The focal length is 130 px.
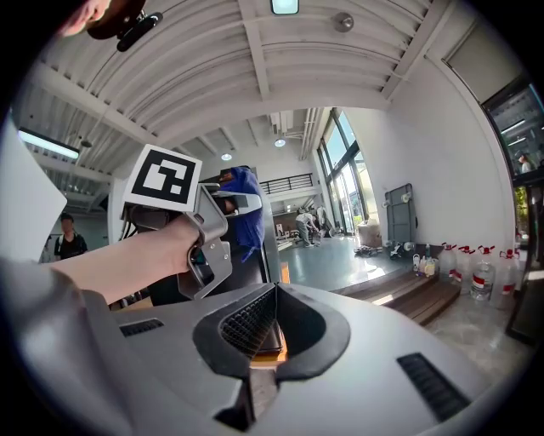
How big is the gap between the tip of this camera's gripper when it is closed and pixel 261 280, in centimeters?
18.5

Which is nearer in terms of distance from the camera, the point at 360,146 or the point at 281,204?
the point at 360,146

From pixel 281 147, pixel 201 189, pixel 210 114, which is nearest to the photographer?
pixel 201 189

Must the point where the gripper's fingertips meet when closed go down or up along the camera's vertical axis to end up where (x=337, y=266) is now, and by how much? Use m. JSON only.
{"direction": "down", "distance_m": 0.778}

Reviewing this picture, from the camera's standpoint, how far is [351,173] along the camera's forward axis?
3.648 m

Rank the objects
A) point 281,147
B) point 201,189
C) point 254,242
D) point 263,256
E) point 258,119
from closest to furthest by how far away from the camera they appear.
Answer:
point 201,189 → point 254,242 → point 263,256 → point 258,119 → point 281,147

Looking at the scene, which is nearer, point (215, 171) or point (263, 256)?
point (263, 256)

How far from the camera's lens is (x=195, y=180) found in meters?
0.124

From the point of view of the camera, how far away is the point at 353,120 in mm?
2331

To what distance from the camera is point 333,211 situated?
18.891 ft

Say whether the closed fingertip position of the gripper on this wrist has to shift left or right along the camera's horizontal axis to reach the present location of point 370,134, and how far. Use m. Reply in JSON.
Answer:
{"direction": "right", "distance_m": 1.925}

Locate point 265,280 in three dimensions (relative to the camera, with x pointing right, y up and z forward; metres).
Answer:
(-0.022, -0.135, 0.269)

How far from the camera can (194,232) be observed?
0.127m

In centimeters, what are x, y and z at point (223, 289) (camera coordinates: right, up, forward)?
(-11.9, -16.2, 26.4)

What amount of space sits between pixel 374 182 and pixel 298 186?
422.5cm

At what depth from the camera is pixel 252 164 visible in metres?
6.432

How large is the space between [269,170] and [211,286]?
6.790m

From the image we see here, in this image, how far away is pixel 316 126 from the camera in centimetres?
466.3

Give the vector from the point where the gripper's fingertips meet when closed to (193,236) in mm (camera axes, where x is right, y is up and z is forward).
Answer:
(-83, 35, 21)

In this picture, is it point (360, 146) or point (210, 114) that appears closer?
point (210, 114)

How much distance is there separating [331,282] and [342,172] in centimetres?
418.0

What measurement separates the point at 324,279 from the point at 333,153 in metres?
4.977

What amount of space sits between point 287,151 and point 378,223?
5502 millimetres

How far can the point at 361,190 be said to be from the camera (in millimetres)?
3428

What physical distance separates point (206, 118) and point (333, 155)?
4.899 m

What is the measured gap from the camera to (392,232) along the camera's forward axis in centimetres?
199.3

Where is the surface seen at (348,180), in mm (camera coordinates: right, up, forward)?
(2572, 1353, 4089)
